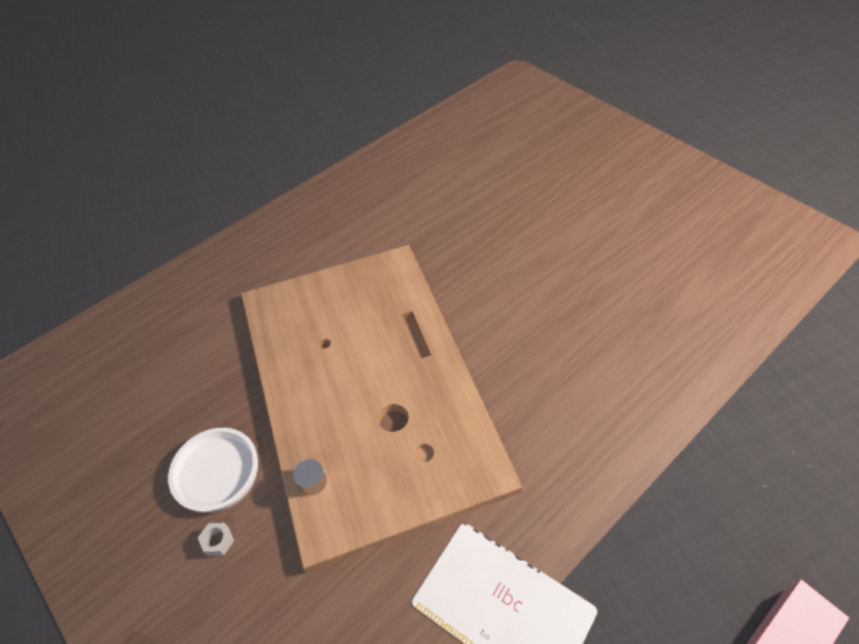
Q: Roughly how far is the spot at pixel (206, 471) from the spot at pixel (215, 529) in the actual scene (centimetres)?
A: 4.0 cm.
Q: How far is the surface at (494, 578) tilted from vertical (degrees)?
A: 90°.
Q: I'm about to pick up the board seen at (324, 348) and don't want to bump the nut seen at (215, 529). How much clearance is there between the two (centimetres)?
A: 3.6 cm.
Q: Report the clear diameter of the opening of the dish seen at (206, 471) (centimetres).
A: 4.9 cm.
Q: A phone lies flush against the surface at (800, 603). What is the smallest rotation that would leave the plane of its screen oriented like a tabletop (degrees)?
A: 0°.
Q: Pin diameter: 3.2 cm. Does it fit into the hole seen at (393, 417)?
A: No.
